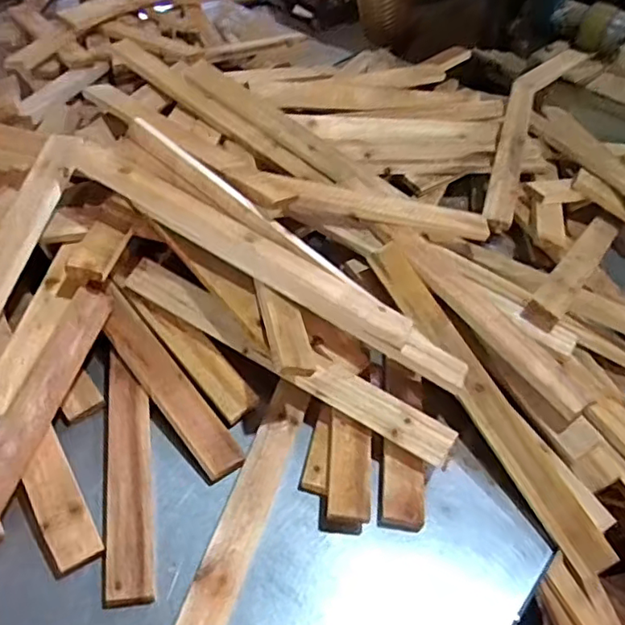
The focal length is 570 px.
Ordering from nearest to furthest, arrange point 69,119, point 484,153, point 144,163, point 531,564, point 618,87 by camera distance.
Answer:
1. point 531,564
2. point 144,163
3. point 69,119
4. point 484,153
5. point 618,87

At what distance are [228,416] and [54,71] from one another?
880 millimetres

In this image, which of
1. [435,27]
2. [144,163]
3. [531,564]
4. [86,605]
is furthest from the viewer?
[435,27]

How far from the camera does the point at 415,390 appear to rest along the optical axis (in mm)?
801

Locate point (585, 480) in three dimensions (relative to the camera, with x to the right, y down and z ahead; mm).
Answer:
(352, 216, 729)

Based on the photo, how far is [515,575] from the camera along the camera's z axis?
66.0 centimetres

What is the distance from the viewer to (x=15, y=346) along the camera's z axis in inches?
27.98

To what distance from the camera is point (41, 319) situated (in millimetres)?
737

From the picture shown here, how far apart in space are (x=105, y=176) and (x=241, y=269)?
22.0cm

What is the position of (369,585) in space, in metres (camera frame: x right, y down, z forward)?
(0.064, 0.310, 0.642)

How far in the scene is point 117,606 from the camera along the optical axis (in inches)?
23.25

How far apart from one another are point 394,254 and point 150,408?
0.428m

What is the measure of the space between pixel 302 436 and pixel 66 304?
36.1 cm

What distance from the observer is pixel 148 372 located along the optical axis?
746mm

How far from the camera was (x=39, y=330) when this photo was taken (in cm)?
72.7

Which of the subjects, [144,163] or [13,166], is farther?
[13,166]

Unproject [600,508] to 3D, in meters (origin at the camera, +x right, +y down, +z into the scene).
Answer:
(0.355, 0.242, 0.698)

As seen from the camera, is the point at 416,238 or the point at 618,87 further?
the point at 618,87

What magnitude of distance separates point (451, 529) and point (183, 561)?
319 mm

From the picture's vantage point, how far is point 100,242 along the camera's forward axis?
2.486ft

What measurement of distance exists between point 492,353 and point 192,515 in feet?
1.531

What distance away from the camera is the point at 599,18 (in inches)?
56.95

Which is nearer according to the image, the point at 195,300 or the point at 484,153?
the point at 195,300
